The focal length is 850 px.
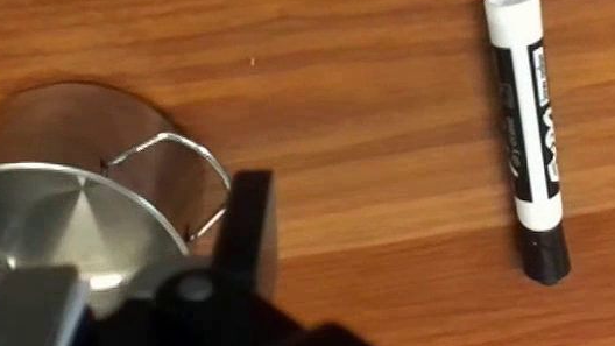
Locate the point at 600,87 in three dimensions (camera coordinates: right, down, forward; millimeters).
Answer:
(112, -32, 319)

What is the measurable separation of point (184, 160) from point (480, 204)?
4.70 inches

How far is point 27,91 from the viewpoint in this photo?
0.307m

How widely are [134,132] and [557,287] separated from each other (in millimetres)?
188

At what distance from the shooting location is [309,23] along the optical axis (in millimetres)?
305

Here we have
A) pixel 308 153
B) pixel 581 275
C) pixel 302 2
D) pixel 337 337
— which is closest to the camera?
pixel 337 337

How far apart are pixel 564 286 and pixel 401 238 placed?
7.5 cm

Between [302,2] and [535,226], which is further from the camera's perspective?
[535,226]

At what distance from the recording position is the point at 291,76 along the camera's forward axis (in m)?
0.314

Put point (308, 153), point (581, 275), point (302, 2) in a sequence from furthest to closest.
1. point (581, 275)
2. point (308, 153)
3. point (302, 2)

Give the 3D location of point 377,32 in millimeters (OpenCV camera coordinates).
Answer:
(26, -51, 307)

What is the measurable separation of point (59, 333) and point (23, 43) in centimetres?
22.2

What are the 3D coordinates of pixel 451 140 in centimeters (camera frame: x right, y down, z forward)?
(5.6, -1.3, 32.7)

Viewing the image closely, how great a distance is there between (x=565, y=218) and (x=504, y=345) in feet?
0.210

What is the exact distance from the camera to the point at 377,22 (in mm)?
306

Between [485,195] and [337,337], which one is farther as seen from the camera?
[485,195]

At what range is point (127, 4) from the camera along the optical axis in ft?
0.986

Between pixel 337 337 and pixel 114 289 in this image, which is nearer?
pixel 337 337

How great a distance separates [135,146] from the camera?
0.283 meters

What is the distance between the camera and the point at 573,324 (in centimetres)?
36.8

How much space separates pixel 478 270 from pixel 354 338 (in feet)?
0.866

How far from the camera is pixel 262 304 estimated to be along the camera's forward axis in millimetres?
115

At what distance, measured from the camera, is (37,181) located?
1.071 feet
